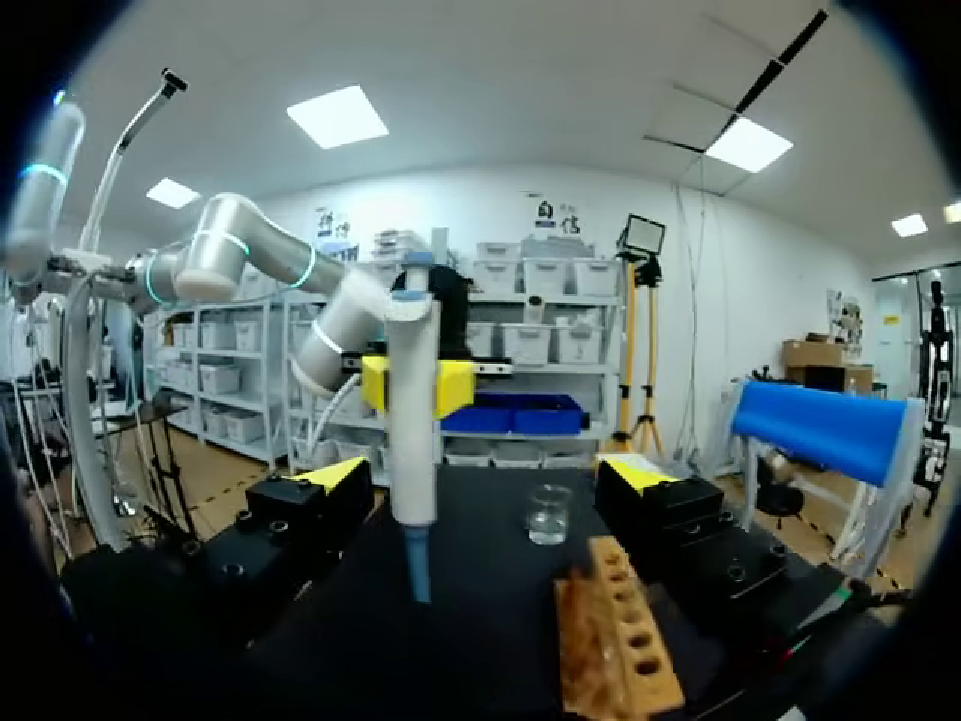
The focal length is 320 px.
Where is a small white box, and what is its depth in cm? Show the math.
Location: (526, 341)
Edge pixels: (504, 343), (549, 345)
Size in the image = √((549 - 504)² + (345 - 343)²) = 45 px
Real size ≈ 26.0 cm
Distance = focal length · real size / size in the image = 320 · 26.0 / 45 = 184.9 cm
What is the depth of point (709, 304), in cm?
227.7
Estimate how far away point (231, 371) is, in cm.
237.3
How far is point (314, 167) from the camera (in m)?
2.26
